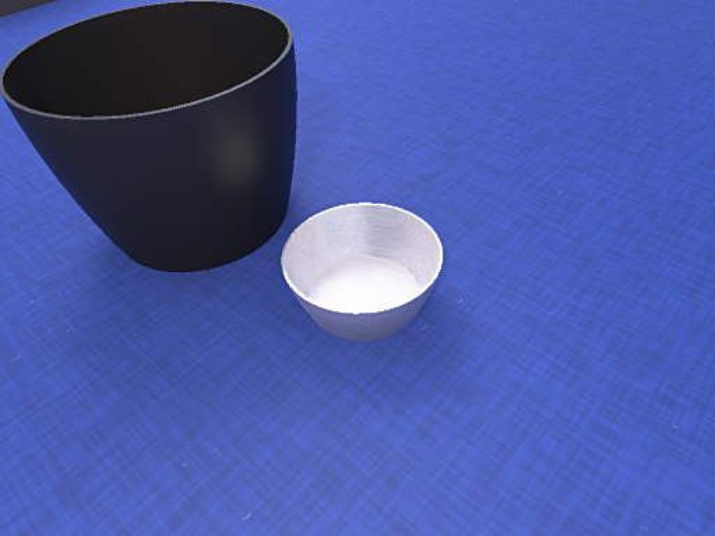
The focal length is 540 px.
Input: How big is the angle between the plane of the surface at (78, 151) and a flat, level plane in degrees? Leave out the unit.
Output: 86
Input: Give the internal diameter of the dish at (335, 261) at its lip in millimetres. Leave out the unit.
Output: 85
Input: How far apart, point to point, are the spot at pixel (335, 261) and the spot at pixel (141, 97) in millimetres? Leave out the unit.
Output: 190
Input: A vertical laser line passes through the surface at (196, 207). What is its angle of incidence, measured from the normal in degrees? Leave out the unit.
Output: 80
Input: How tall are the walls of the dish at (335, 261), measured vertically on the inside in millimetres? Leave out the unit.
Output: 33
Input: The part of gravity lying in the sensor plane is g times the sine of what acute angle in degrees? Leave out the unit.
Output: 46
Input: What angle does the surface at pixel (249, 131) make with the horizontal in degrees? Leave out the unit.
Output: 85
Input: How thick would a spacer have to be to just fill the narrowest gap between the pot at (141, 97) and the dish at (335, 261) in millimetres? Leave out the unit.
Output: 29
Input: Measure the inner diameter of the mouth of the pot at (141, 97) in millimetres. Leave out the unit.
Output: 154
